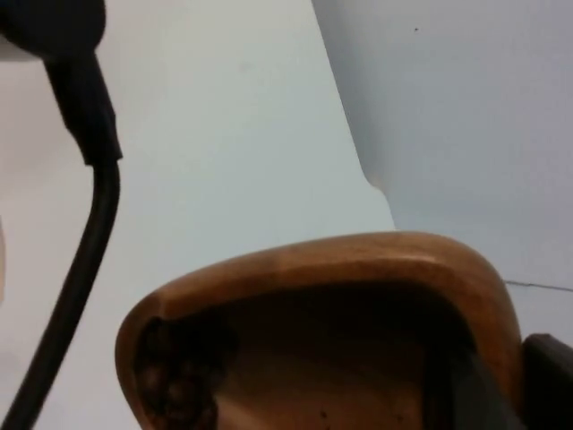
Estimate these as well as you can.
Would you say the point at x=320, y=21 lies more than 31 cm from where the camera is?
Yes
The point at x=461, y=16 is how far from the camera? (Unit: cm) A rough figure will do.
It's about 45 cm away.
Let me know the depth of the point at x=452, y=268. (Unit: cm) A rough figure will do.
About 10 cm from the camera.
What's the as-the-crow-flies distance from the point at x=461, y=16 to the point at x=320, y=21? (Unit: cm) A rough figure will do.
Somewhere around 14 cm.
